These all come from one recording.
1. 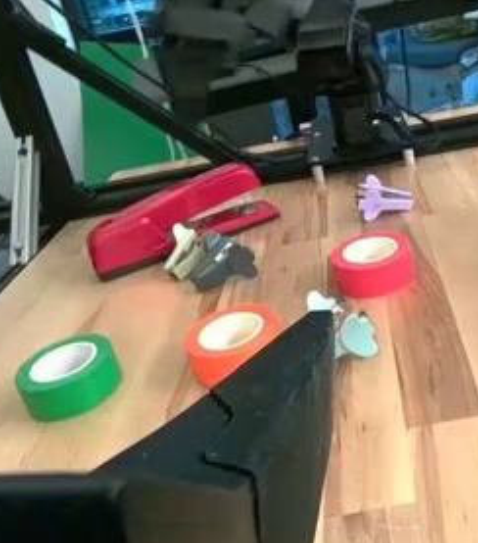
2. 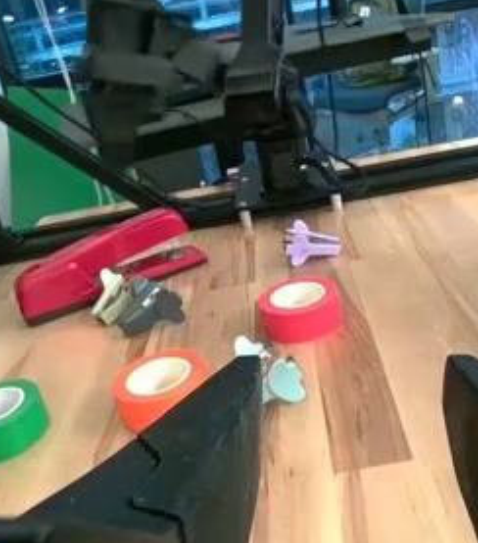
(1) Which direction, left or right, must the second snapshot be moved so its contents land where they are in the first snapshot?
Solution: Right
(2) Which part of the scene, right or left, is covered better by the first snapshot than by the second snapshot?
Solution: Left
